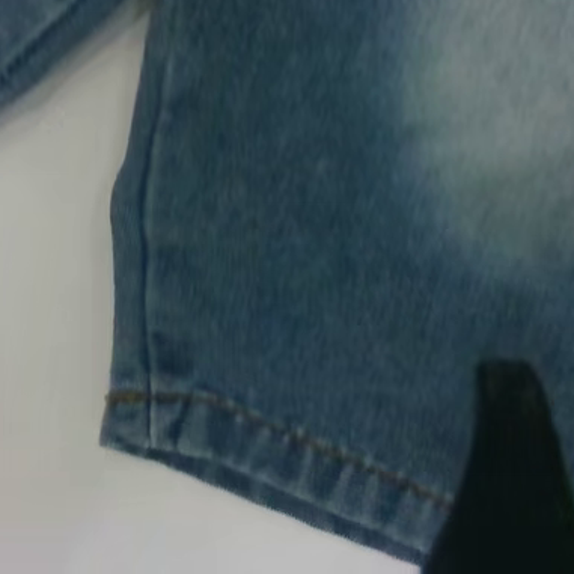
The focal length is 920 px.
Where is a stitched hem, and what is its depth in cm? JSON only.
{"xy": [210, 437], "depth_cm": 26.5}
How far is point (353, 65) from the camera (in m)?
0.248
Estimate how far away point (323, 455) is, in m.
0.262
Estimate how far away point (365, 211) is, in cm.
25.0
